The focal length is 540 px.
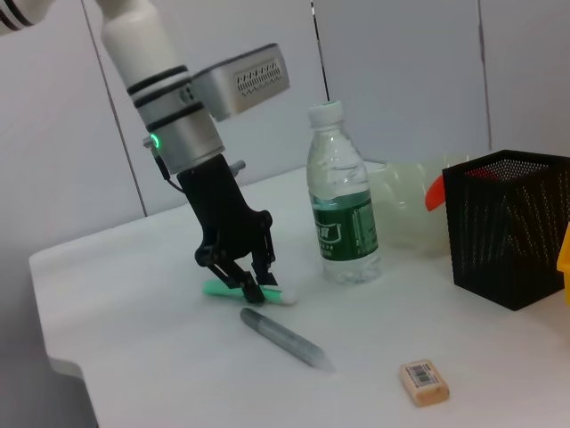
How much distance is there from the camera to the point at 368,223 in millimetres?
532

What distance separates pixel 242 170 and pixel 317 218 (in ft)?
1.648

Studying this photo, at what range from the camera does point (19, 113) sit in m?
0.836

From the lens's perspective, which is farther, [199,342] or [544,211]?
[199,342]

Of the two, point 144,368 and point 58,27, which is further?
point 58,27

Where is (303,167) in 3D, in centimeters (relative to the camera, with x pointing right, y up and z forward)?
(2.4, 9.7, 107.9)

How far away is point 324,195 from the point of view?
52.1cm

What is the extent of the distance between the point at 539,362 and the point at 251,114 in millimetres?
731

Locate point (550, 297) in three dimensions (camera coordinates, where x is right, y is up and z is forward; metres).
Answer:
(0.218, -0.069, 0.456)

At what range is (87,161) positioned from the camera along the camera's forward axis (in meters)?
0.895

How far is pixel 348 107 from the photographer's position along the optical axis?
1.020 meters

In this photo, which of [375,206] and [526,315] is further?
[375,206]

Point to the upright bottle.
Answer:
[343,209]

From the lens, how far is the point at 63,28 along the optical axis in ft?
2.741

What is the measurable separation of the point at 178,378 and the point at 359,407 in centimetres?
16.0

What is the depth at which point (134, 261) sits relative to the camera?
74.6 centimetres

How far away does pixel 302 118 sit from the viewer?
105.4 cm

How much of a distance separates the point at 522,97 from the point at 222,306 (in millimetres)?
447
